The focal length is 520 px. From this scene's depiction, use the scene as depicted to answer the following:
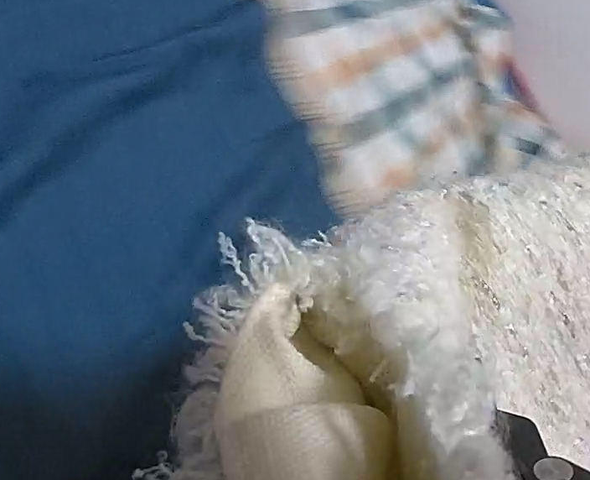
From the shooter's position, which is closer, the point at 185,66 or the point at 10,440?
the point at 10,440

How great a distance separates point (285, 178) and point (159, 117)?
104 mm

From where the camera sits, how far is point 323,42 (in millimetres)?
451

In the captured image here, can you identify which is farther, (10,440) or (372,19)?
(372,19)

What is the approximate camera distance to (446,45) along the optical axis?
2.168 feet

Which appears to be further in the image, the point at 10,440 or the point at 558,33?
the point at 558,33

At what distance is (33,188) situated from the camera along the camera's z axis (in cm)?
24.2

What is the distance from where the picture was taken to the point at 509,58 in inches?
32.18

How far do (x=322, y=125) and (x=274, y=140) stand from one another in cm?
6.0

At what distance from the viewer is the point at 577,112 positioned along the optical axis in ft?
3.19

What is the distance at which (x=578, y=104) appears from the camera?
0.96 meters

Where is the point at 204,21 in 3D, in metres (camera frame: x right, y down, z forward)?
(-0.073, -0.159, 0.356)

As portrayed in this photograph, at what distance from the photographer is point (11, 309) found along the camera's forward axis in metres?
0.22

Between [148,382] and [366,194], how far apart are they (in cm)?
24.7

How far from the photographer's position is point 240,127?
0.35m

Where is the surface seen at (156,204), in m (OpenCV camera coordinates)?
(-0.081, -0.020, 0.291)

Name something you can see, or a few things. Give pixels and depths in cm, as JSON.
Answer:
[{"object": "checked cloth", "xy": [380, 3], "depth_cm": 55.8}]
